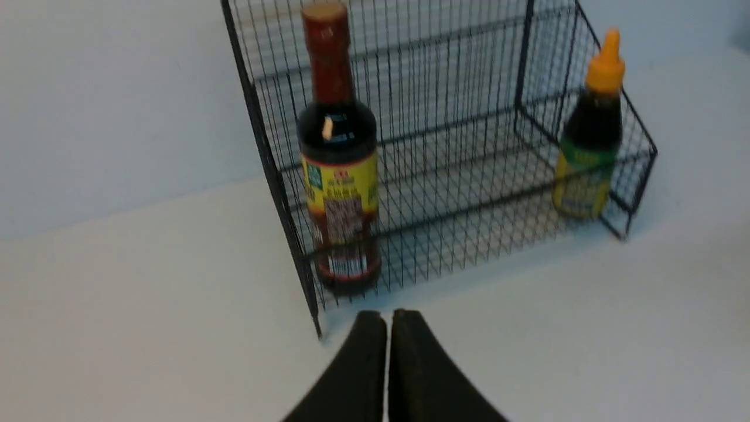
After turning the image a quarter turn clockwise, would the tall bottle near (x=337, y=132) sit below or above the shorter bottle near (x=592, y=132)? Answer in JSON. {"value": "above"}
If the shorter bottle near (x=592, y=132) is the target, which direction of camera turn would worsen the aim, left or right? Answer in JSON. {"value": "left"}
